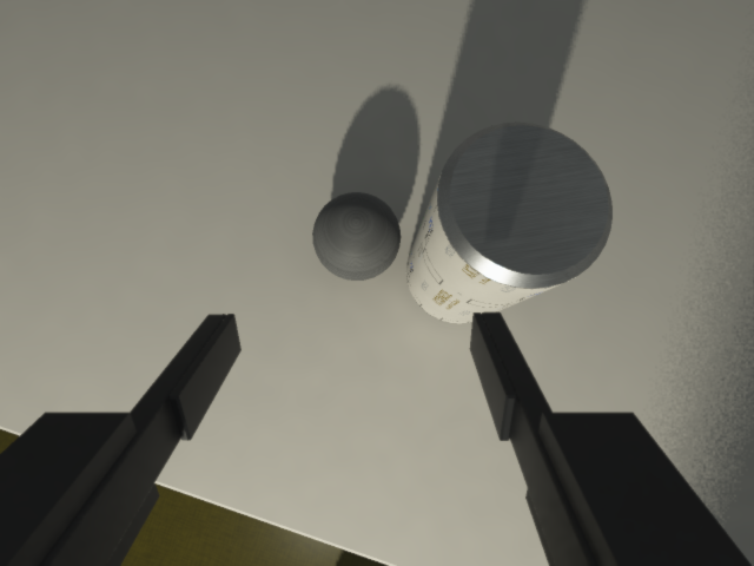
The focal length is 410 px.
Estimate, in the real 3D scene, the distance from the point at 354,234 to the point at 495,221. About 0.090 m
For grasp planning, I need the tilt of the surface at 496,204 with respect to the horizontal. About 0°
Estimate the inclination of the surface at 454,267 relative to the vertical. About 0°
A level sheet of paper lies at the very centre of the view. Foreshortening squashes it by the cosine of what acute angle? About 12°
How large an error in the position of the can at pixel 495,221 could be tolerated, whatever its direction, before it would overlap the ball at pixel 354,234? About 0.007 m
